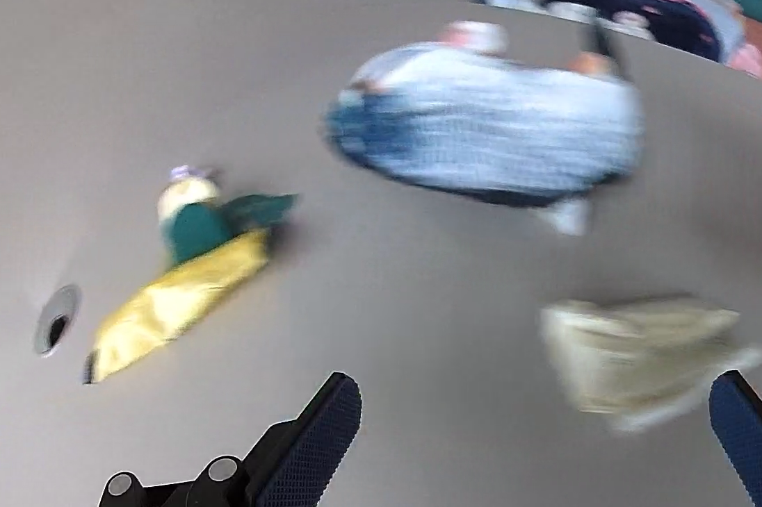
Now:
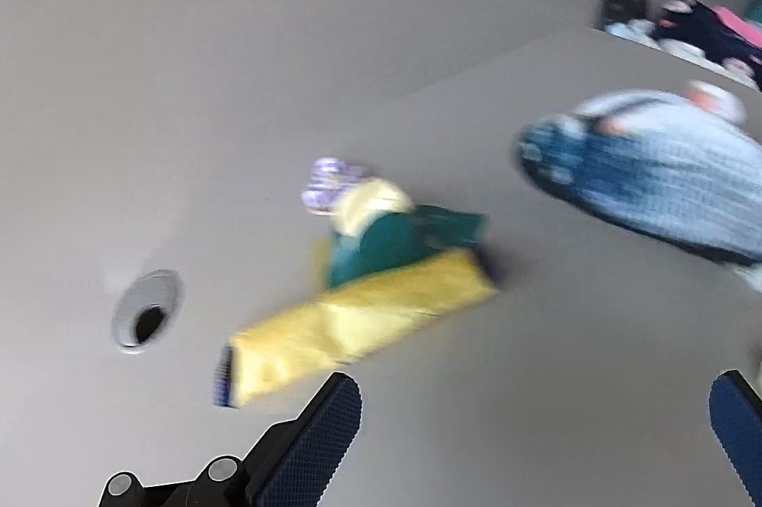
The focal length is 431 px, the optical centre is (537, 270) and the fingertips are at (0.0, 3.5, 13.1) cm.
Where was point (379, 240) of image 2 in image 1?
[186, 230]
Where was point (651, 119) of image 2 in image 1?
[407, 70]
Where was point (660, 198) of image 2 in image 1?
[427, 148]
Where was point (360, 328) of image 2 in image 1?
[172, 307]
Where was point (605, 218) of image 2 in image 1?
[397, 179]
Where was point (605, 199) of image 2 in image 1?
[385, 160]
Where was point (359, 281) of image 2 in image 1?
[175, 267]
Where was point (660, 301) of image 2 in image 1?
[441, 255]
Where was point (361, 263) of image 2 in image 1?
[177, 252]
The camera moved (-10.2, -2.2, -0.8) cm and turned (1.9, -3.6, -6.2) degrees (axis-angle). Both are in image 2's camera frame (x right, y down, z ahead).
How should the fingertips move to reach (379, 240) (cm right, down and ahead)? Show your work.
Match in image 1: (186, 230)
Lens distortion: too large to triangulate
Depth by eye ≈ 19.5 cm
Right of the camera ≈ -7.5 cm
Down from the camera ≈ -1.4 cm
Offset = (right, down, depth) - fingertips = (-7.5, -1.4, 19.5) - (0.0, 3.5, 13.1) = (-7.5, -4.9, 6.4) cm
Would closing now pinch that exact spot? no
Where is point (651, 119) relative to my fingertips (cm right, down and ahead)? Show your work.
Match in image 1: (407, 70)
Lens distortion: too large to triangulate
Depth by eye ≈ 20.6 cm
Right of the camera ≈ 5.9 cm
Down from the camera ≈ -7.8 cm
Offset = (right, down, depth) - fingertips = (5.9, -7.8, 20.6) - (0.0, 3.5, 13.1) = (5.9, -11.3, 7.5) cm
Would closing now pinch that exact spot? no
